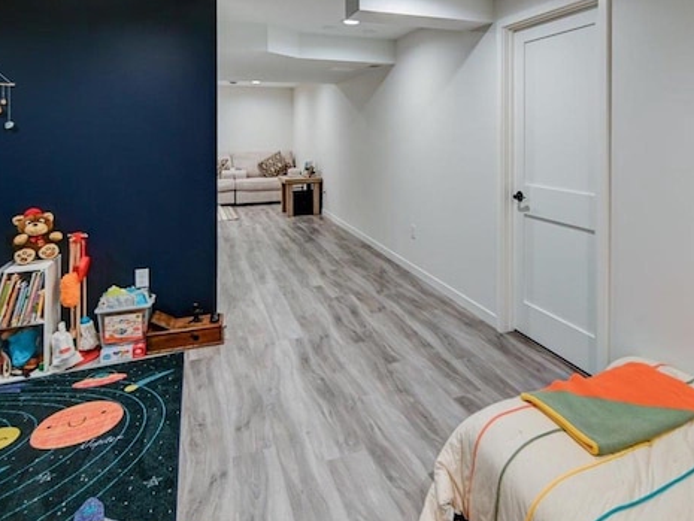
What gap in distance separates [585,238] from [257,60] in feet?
13.7

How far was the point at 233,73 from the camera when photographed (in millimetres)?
7151

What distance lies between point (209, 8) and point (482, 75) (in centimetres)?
198

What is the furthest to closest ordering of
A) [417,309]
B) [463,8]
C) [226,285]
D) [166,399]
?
[226,285] > [417,309] > [463,8] > [166,399]

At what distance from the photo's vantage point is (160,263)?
149 inches

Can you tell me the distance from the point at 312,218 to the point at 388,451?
6781mm

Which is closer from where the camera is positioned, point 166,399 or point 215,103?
point 166,399

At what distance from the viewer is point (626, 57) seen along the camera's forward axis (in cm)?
247

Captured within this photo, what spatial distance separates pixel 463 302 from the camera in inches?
169

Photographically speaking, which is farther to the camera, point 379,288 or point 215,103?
point 379,288

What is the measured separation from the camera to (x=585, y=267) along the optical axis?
9.77ft

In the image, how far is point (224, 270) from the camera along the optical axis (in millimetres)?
5697

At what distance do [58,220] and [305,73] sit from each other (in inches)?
158

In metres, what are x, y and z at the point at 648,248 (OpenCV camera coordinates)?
(1.47, -0.06, 2.43)

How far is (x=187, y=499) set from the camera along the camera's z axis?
2115 mm

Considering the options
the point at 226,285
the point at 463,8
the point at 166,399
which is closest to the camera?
the point at 166,399

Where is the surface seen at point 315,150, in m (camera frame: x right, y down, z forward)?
(-0.57, -2.07, 9.73)

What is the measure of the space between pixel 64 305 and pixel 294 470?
6.59ft

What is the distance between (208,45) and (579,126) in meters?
2.52

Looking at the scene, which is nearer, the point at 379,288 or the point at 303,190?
the point at 379,288

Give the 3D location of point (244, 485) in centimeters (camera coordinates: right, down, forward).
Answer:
(-42, 93, 218)

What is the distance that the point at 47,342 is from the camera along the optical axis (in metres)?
3.28

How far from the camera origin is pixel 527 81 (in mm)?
3358
